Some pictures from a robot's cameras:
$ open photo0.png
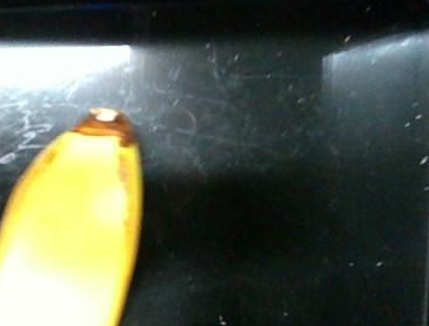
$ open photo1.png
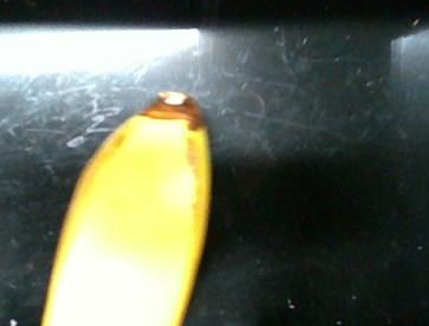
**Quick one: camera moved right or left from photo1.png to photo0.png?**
right

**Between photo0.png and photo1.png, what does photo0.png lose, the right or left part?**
left

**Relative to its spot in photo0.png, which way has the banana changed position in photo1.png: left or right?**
right

